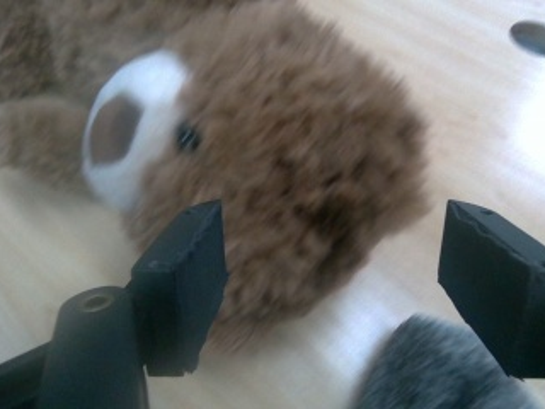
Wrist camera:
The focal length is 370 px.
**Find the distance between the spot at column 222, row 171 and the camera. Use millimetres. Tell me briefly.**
122 mm from the camera.

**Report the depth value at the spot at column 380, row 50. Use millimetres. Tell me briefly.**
307 mm or so.

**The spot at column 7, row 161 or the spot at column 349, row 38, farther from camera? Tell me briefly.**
Probably the spot at column 349, row 38.

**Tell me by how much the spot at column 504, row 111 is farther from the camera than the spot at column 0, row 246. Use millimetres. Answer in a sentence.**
I'd say 49 mm.

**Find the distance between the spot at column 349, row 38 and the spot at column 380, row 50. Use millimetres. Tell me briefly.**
About 29 mm, straight-line.

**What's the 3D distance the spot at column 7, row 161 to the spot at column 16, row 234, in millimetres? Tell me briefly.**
Just about 46 mm.

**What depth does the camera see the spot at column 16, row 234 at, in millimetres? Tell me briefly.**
About 228 mm.

